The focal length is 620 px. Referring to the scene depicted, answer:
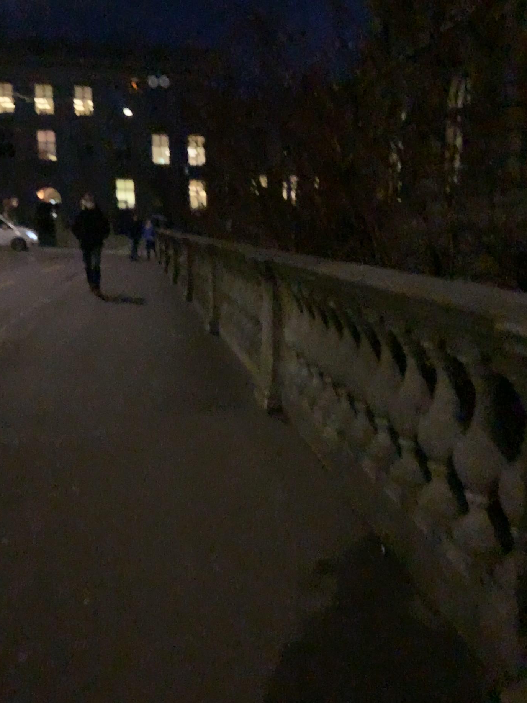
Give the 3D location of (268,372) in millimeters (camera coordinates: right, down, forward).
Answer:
(36, 156, 4489)

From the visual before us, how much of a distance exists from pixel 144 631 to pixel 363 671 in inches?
28.6

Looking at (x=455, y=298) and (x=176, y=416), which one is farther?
(x=176, y=416)

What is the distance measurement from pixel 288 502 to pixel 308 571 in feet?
1.96

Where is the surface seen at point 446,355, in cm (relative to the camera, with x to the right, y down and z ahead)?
(62, 1, 209)

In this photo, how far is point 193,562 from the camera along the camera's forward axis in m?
2.47

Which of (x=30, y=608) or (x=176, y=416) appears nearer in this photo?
(x=30, y=608)

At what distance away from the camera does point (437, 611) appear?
2.02m

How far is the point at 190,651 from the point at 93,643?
326mm

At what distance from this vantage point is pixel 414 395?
2.39 m

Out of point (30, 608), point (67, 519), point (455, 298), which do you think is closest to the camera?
point (455, 298)

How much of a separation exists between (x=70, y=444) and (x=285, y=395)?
141 cm

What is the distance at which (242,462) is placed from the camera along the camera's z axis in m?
3.47

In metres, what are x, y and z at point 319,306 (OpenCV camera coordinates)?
(0.32, -0.25, 3.43)

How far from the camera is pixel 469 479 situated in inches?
80.4

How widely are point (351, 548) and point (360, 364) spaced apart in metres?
0.88

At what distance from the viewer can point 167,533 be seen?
270 cm

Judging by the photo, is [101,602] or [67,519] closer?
[101,602]

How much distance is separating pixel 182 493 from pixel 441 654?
5.06 feet

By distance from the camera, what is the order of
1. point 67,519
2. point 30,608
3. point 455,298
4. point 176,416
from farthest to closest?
point 176,416 → point 67,519 → point 30,608 → point 455,298

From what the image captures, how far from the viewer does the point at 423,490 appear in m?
2.33

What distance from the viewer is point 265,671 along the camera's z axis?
6.08 feet

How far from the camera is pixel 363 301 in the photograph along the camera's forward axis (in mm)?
2578
